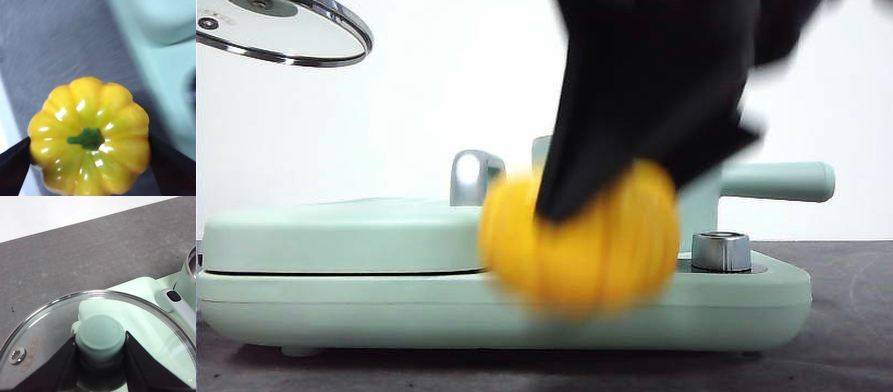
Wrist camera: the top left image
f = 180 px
Tell me whether the pumpkin at (x=89, y=136) is above or below the gripper axis in the wrist view, and how far. In cm, please.
up: 1.8
Depth estimate for the pumpkin at (x=89, y=136), please. In cm, please.
9.6
